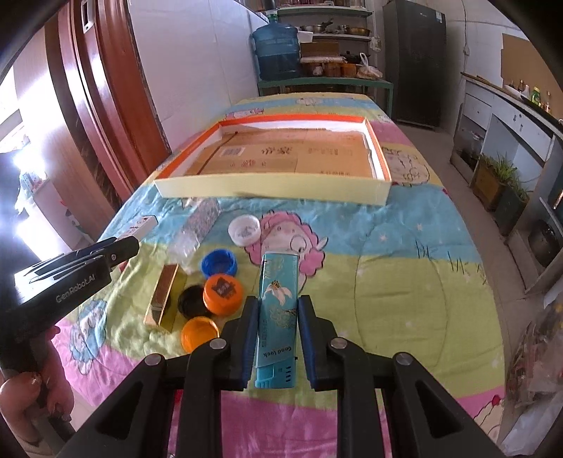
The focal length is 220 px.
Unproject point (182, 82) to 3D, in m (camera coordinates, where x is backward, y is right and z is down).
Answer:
(-0.389, -0.247, -0.416)

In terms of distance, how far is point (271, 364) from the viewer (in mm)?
100

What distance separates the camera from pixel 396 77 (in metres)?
1.390

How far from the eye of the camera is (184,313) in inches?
6.04

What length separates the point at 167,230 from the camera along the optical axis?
0.229 m

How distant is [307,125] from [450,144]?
6.776 feet

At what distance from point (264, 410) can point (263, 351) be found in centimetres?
5.2

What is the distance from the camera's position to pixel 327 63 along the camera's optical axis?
0.910 meters

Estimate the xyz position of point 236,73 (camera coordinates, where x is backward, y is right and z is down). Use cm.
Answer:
(-70.8, -18.5, -75.6)

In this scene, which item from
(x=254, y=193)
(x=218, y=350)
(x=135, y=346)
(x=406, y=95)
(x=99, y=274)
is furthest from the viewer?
(x=406, y=95)

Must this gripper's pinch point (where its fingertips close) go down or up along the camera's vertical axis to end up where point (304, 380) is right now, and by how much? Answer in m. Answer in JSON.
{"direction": "down", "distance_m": 0.051}

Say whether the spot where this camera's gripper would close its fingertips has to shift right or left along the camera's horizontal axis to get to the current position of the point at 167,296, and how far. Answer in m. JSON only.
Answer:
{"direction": "left", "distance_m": 0.093}

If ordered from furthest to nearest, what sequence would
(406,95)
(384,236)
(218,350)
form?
1. (406,95)
2. (384,236)
3. (218,350)

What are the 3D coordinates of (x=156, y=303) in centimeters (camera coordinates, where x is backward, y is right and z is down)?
(-15.3, -10.1, 4.7)

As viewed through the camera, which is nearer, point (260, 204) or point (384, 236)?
point (384, 236)

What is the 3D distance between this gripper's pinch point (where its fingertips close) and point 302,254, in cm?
6.7

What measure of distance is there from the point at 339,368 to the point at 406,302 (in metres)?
0.111

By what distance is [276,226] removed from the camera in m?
0.210

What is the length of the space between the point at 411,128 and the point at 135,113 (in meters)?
2.320

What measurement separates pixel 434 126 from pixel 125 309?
274.0 centimetres

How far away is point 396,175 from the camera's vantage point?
0.821 feet

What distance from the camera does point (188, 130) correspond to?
0.464 meters

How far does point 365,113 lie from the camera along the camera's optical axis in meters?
0.441

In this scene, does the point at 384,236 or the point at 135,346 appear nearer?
the point at 135,346

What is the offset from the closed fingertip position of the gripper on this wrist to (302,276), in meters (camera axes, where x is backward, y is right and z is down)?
(-0.044, 0.018, -0.013)

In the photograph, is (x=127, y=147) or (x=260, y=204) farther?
(x=127, y=147)

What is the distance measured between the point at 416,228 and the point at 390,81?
233.9cm
